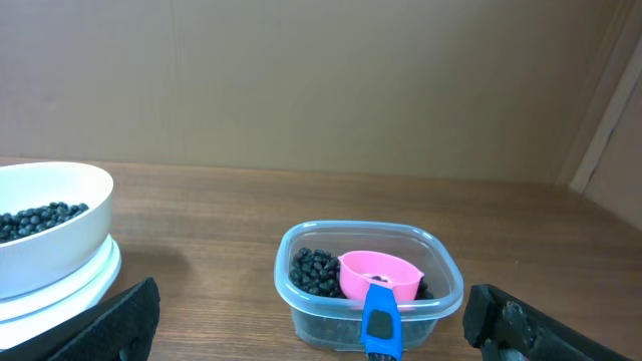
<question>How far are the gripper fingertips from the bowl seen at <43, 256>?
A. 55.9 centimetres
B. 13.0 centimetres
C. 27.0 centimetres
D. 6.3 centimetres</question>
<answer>C. 27.0 centimetres</answer>
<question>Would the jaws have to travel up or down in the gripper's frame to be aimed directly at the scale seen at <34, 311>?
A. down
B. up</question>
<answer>A. down</answer>
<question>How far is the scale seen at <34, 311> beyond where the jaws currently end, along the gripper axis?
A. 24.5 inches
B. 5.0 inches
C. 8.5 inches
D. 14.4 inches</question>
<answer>B. 5.0 inches</answer>
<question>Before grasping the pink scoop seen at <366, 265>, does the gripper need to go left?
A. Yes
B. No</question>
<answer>B. No</answer>
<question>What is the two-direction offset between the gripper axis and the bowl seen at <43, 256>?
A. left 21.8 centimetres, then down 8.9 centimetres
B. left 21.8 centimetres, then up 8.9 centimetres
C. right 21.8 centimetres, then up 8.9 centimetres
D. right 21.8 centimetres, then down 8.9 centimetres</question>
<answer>A. left 21.8 centimetres, then down 8.9 centimetres</answer>
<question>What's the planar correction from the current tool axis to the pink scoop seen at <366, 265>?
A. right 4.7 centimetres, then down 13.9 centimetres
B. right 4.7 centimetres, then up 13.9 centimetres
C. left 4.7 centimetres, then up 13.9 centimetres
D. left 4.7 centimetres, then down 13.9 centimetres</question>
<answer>A. right 4.7 centimetres, then down 13.9 centimetres</answer>
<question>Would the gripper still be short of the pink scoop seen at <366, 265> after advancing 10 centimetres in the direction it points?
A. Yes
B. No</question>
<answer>A. Yes</answer>
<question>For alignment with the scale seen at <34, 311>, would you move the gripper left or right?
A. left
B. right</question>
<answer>A. left</answer>
